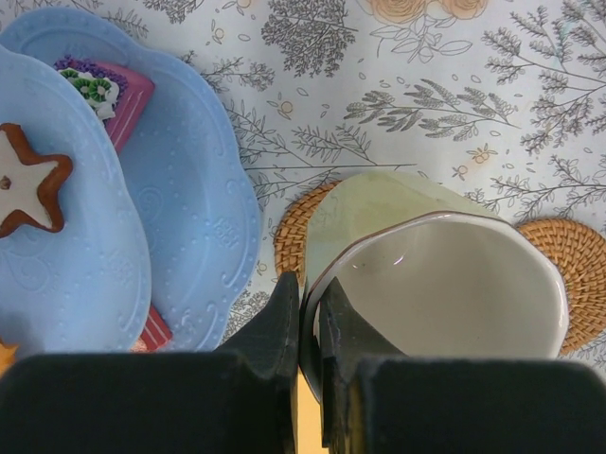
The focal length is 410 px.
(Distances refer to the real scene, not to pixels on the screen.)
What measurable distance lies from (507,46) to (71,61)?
265mm

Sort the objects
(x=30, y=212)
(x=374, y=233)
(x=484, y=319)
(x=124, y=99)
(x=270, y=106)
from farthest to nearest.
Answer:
(x=270, y=106), (x=124, y=99), (x=30, y=212), (x=484, y=319), (x=374, y=233)

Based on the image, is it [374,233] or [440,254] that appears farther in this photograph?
[440,254]

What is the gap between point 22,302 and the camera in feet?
0.64

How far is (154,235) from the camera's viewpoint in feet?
0.96

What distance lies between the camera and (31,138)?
0.18 metres

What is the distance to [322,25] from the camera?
26.2cm

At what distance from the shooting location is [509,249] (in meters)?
0.14

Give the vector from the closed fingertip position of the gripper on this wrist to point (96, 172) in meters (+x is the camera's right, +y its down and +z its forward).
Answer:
(-0.091, -0.043, 0.027)

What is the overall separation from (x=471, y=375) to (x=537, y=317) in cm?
12.6

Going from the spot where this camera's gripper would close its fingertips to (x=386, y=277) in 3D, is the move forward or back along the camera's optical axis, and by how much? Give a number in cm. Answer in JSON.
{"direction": "forward", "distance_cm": 3.4}

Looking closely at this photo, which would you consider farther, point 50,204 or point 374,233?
point 50,204

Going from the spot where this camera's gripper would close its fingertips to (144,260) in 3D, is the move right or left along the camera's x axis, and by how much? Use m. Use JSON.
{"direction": "left", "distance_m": 0.068}

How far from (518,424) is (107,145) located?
171mm

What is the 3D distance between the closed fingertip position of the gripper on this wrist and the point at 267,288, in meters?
0.15

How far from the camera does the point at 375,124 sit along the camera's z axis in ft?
0.88

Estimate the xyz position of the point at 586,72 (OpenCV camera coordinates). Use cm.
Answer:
(17.9, -9.8, 25.2)

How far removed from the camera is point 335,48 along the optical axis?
10.38 inches

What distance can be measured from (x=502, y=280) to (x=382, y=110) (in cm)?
15.3

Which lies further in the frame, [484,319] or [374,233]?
[484,319]

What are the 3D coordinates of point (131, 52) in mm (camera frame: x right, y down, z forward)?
(-107, -109, 259)

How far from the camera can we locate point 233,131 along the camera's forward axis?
257 millimetres

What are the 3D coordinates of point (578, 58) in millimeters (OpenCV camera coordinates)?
(173, -106, 251)

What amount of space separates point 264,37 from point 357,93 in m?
0.07

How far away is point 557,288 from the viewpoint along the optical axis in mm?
129

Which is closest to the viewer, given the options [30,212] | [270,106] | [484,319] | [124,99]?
[484,319]

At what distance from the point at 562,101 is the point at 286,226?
0.20 m
